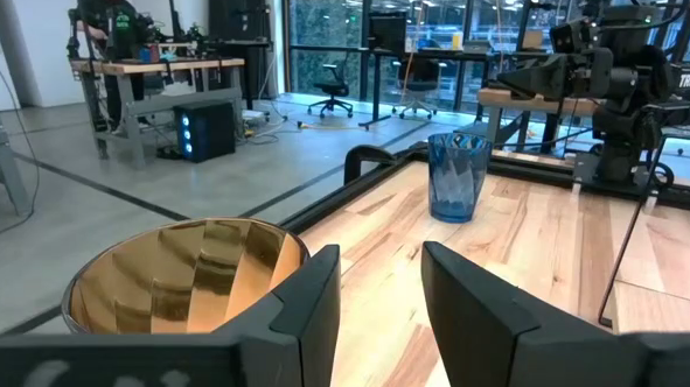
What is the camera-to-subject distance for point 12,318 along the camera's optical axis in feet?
5.001

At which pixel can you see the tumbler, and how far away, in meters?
(459, 178), 0.510 meters

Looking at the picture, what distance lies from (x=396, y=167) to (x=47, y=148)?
162.69 inches

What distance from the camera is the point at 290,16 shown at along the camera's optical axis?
18.549 feet

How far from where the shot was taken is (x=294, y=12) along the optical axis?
559.2 centimetres

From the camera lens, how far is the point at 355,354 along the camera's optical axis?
314 mm

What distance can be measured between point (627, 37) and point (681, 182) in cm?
32.5

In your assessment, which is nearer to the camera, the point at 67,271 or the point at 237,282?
the point at 237,282

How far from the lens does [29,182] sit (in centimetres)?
284.1

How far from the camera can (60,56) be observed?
184.52 inches

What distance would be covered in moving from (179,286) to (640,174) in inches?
29.73

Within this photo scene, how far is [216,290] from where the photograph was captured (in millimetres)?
188

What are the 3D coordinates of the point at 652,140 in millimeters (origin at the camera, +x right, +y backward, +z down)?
(482, -587, -83)

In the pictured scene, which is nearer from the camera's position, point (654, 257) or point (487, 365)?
point (487, 365)

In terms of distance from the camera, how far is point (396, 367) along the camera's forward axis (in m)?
0.302

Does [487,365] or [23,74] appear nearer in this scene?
[487,365]

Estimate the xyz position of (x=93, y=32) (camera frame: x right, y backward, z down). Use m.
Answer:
(-2.040, -3.032, -1.313)

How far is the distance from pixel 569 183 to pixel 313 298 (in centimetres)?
74.5
